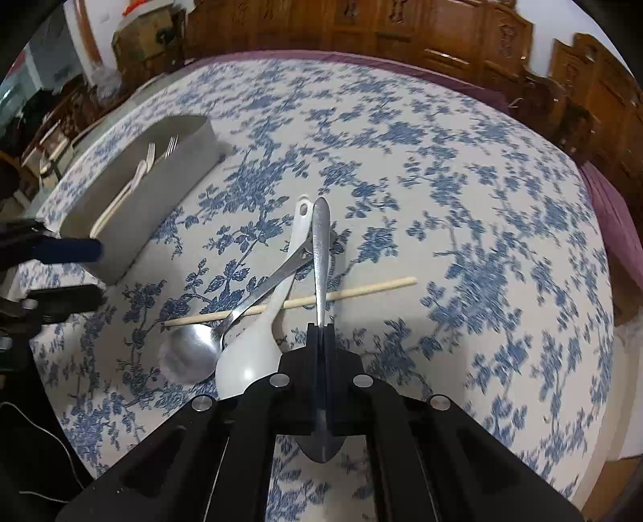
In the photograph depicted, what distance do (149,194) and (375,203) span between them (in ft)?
0.696

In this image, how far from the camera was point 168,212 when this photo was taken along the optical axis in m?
0.218

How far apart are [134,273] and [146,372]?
3.86 inches

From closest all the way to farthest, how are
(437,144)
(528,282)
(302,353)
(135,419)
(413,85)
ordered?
1. (302,353)
2. (135,419)
3. (528,282)
4. (437,144)
5. (413,85)

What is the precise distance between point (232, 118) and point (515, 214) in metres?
0.399

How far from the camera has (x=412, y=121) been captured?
0.925ft

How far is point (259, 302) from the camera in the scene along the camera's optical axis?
17.3 centimetres

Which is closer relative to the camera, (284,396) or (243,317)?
(284,396)

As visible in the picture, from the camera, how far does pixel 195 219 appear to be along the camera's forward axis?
214mm

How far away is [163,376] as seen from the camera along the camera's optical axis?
0.484ft

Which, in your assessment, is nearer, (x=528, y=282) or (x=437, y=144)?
(x=528, y=282)

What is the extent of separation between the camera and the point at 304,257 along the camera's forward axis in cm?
18.5

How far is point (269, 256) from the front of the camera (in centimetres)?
19.0

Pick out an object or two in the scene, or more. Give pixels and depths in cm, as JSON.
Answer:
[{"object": "shiny metal soup spoon", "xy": [193, 357], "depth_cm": 15.5}, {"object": "blue flower cloth", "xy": [442, 160], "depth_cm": 24.0}, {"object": "big white plastic ladle spoon", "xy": [257, 345], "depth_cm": 14.0}, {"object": "long grey tray", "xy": [181, 176], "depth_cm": 21.2}]

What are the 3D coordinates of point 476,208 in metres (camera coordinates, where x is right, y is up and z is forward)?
(0.155, 0.062, 0.206)

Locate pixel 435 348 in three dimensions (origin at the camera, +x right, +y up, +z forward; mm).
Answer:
(79, -53, 151)

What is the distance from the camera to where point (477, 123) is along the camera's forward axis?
0.293 m

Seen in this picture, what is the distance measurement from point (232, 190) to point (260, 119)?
150 millimetres
